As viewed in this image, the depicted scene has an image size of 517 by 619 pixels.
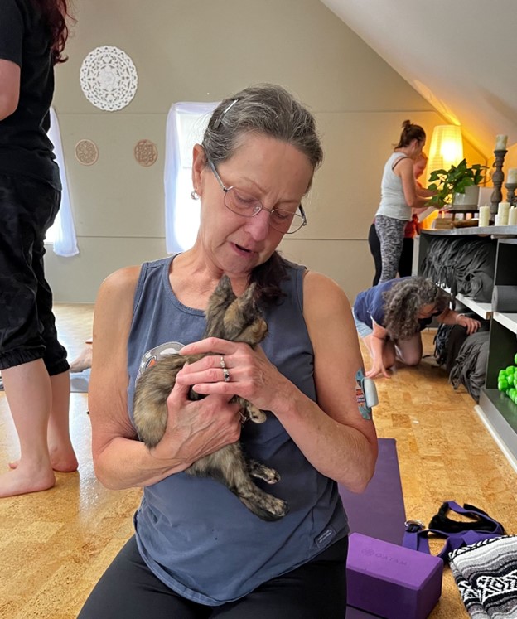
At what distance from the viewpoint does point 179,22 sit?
20.8 feet

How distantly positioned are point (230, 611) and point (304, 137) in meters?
0.75

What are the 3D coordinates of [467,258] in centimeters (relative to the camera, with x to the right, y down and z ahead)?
(118, -29, 308)

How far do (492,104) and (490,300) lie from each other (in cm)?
181

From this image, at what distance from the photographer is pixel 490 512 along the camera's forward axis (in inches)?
70.1

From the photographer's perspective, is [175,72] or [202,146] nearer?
[202,146]

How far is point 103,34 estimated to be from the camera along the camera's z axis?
6.45m

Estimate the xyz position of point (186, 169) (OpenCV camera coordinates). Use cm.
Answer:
(-86, -167, 652)

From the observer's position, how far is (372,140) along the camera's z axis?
6121 millimetres

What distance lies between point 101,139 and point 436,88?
12.8ft

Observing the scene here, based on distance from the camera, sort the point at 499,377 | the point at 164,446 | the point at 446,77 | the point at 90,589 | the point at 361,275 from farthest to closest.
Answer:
the point at 361,275 > the point at 446,77 > the point at 499,377 > the point at 90,589 > the point at 164,446

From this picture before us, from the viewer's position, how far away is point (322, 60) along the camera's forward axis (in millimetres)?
6109

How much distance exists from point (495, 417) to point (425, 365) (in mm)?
1225

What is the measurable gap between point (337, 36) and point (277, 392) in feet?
20.4

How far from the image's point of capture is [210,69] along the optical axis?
636 cm

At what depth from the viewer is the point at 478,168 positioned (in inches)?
161

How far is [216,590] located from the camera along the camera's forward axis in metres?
0.88

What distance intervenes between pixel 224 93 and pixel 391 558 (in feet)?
19.7

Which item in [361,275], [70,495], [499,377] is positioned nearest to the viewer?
[70,495]

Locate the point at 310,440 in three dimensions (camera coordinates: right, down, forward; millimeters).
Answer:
(79, 199, 829)

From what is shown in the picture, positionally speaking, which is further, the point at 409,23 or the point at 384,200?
the point at 384,200

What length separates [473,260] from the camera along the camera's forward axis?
3.02 m

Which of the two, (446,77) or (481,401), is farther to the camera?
(446,77)
